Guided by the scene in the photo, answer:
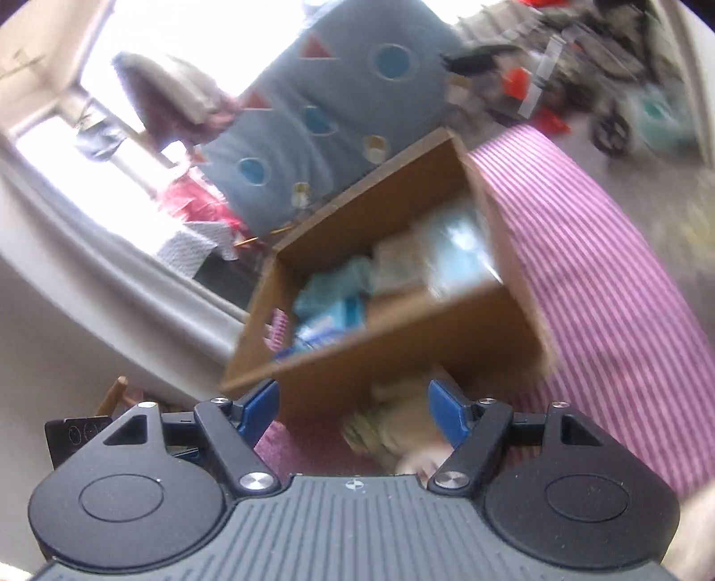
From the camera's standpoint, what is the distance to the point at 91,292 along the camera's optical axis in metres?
1.000

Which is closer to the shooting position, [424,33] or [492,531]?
[492,531]

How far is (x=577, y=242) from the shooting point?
30.1 centimetres

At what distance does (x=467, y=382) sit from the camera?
0.289 meters

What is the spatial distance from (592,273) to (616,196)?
806 mm

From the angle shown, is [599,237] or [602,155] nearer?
[599,237]

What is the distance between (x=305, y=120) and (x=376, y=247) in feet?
4.692

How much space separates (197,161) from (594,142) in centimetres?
208.4

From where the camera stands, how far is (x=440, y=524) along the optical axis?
0.047 meters

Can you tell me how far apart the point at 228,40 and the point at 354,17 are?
28.74 inches

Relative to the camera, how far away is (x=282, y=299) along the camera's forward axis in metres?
0.554

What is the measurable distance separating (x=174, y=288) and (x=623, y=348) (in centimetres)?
140.5

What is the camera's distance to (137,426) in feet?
0.240

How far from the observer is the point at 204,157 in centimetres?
178.0

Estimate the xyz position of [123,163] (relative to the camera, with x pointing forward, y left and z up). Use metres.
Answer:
(1.919, 1.774, 1.074)

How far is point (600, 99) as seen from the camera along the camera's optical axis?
0.928 m

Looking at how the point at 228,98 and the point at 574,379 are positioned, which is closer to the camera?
the point at 574,379

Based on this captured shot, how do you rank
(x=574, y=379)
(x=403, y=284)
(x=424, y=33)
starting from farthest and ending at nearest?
(x=424, y=33) → (x=403, y=284) → (x=574, y=379)

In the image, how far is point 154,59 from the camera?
91.5 cm

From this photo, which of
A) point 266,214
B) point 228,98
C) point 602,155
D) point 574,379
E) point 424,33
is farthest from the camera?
point 266,214

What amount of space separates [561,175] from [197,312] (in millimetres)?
1309

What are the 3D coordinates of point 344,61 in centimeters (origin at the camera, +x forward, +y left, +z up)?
(132.8, 5.8, 119.6)

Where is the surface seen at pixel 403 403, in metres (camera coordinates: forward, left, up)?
(0.279, -0.041, -0.085)
